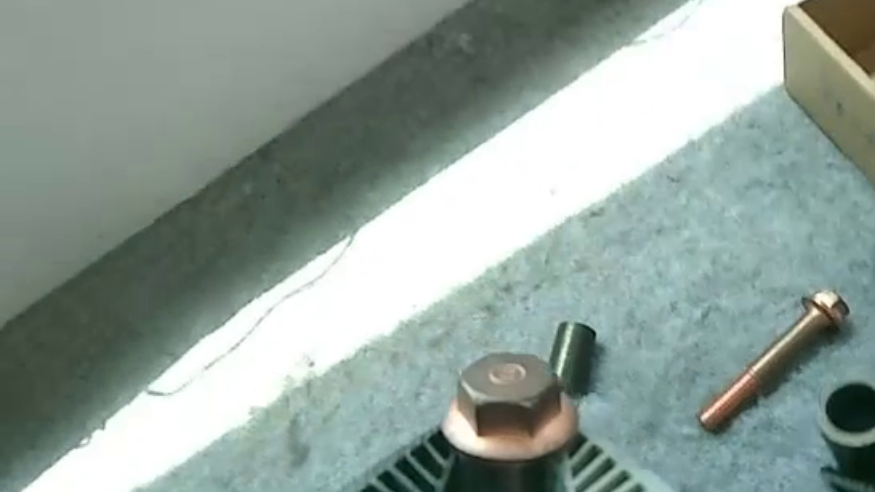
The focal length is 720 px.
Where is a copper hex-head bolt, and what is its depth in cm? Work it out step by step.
Position in the image: (824, 314)
Opposite edges: (699, 420), (839, 296)
Apparent size = √((839 − 699)² + (420 − 296)²) = 187 px
Actual size ≈ 7.5 cm
Depth = focal length × actual size / apparent size = 720 × 7.5 / 187 = 28.9 cm
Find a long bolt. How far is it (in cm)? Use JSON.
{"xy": [510, 419], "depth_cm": 11.1}
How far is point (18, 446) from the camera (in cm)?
43.2
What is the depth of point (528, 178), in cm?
39.3
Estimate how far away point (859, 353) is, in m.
0.292
